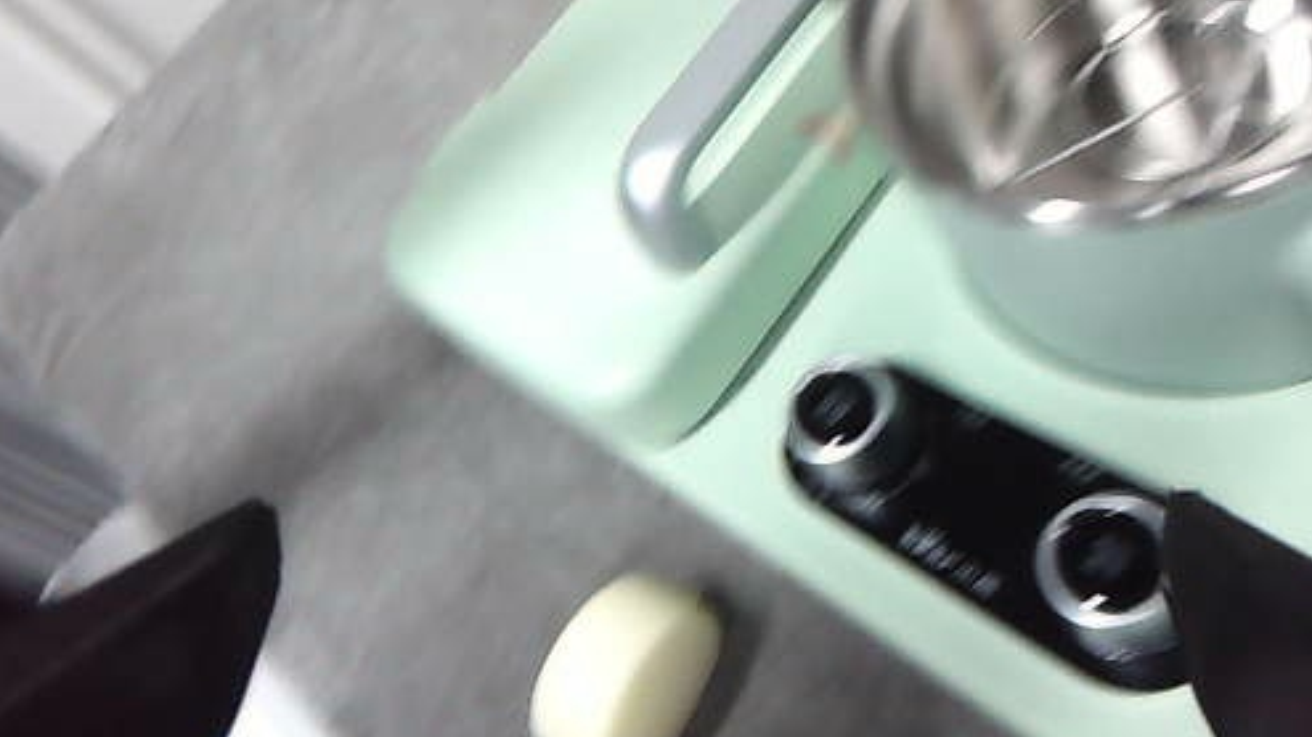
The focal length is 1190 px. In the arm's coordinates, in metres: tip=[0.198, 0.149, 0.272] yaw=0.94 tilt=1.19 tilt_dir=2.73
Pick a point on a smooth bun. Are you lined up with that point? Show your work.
Smooth bun: at (621, 685)
Going straight down, the gripper lands: below the picture
Error right in the picture ≈ -0.138 m
Error up in the picture ≈ 0.090 m
Picture right, in the arm's axes = (cos(yaw), sin(yaw)) = (cos(0.94), sin(0.94)) = (0.590, 0.808)
Picture up, in the arm's axes = (-sin(yaw), cos(yaw)) = (-0.808, 0.590)
Move = error right × picture right + error up × picture up = -0.138 × (0.590, 0.808) + 0.090 × (-0.808, 0.590) = (-0.154, -0.058) m
Target = tip + move = (0.198, 0.149) + (-0.154, -0.058) = (0.044, 0.091) m
Length of the move = √((-0.154)² + (-0.058)²) = 0.165 m
Lined up (within 0.02 m)? 0.165 ≥ 0.02, so no
